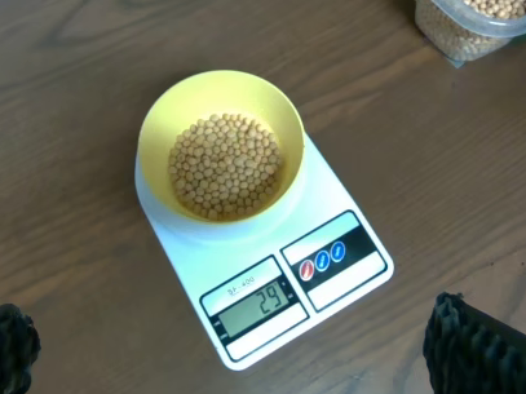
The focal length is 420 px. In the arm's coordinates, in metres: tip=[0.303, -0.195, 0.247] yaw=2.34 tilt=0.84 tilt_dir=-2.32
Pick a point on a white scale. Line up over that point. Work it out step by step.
White scale: at (269, 280)
Going straight down, the gripper lands at: (247, 342)
Gap right in the image: about 0.017 m
Gap up in the image: about 0.045 m
Image right, in the arm's axes = (cos(yaw), sin(yaw)) = (cos(2.34), sin(2.34)) = (-0.696, 0.718)
Image up, in the arm's axes = (-sin(yaw), cos(yaw)) = (-0.718, -0.696)
Move = gap right * image right + gap up * image up = 0.017 * (-0.696, 0.718) + 0.045 * (-0.718, -0.696) = (-0.044, -0.019) m
New position = tip + move = (0.303, -0.195) + (-0.044, -0.019) = (0.259, -0.214) m
Distance to move = sqrt((-0.044)^2 + (-0.019)^2) = 0.048 m
Lined up before moving (within 0.02 m)? 0.048 >= 0.02, so no
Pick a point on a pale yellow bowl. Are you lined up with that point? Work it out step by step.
Pale yellow bowl: at (222, 92)
Going straight down, the gripper lands at: (247, 342)
Gap right in the image: about -0.016 m
Gap up in the image: about 0.184 m
Image right, in the arm's axes = (cos(yaw), sin(yaw)) = (cos(2.34), sin(2.34)) = (-0.696, 0.718)
Image up, in the arm's axes = (-sin(yaw), cos(yaw)) = (-0.718, -0.696)
Move = gap right * image right + gap up * image up = -0.016 * (-0.696, 0.718) + 0.184 * (-0.718, -0.696) = (-0.121, -0.140) m
New position = tip + move = (0.303, -0.195) + (-0.121, -0.140) = (0.182, -0.335) m
Distance to move = sqrt((-0.121)^2 + (-0.140)^2) = 0.185 m
Lined up (within 0.02 m)? 0.185 >= 0.02, so no
